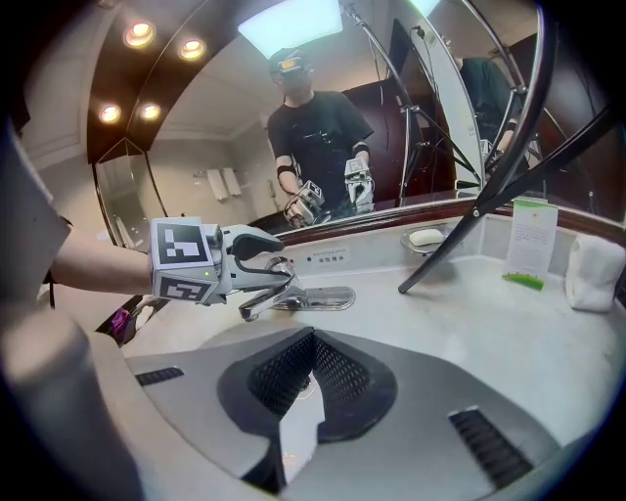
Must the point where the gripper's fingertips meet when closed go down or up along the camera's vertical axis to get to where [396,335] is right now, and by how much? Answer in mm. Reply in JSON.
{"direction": "down", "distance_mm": 69}

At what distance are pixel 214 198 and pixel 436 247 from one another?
6.292 feet

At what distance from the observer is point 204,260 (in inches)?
5.43

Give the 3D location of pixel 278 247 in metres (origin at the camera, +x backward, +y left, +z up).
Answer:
(-0.269, 0.066, 0.009)

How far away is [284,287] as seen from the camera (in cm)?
27.5

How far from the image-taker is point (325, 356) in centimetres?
8.9

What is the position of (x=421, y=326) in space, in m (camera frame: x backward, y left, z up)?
(-0.178, -0.159, -0.110)

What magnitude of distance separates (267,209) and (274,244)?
190.2 cm

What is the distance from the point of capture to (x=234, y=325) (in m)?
0.308

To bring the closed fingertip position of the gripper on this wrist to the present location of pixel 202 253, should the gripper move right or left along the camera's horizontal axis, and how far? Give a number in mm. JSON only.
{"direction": "left", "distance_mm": 114}

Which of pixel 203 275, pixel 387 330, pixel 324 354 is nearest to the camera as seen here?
pixel 324 354

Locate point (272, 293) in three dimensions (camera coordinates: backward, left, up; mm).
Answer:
(-250, 73, -72)

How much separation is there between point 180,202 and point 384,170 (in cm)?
183.5

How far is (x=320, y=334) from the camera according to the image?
10.1cm

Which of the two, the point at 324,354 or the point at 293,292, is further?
the point at 293,292

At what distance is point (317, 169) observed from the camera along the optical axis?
0.789m

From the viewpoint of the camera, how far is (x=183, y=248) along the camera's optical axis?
0.124 meters

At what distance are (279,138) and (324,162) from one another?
11.86 inches

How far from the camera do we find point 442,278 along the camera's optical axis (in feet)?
0.771

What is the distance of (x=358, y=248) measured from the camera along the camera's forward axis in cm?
32.4

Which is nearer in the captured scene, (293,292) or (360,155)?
(293,292)

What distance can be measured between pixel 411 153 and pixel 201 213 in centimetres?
174.9

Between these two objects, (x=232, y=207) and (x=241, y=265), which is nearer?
(x=241, y=265)

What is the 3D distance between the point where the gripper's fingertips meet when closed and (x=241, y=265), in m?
0.136

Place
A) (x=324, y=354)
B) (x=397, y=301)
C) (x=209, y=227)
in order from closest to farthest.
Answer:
(x=324, y=354)
(x=209, y=227)
(x=397, y=301)

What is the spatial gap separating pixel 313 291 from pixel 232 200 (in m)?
1.827

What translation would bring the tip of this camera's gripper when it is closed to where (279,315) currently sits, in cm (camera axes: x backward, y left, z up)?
(-19.6, 6.9, -8.5)
